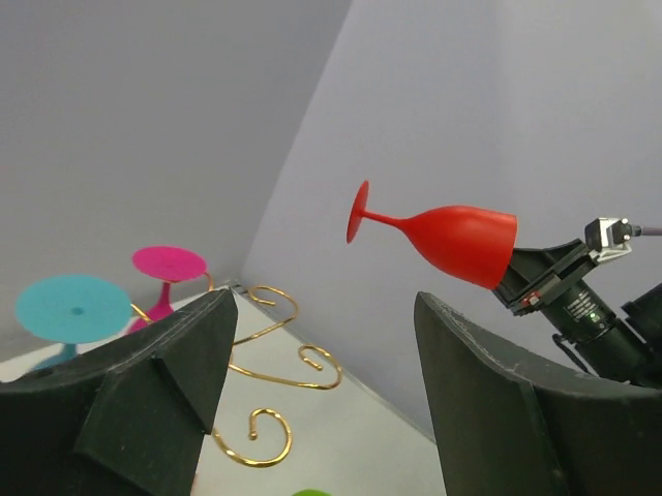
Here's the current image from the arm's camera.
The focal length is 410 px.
Quick one: the spot at (173, 264) or the spot at (275, 30), which is farther out from the camera? Tell me briefly. -> The spot at (275, 30).
Checking: how far is the spot at (373, 154) from the spot at (561, 74)? No need to be exact. Tell me briefly. -> Straight line: 38 centimeters.
Identify whichever of the spot at (35, 136) and the spot at (197, 304) lies farther from the camera. Answer in a sentence. -> That would be the spot at (35, 136).
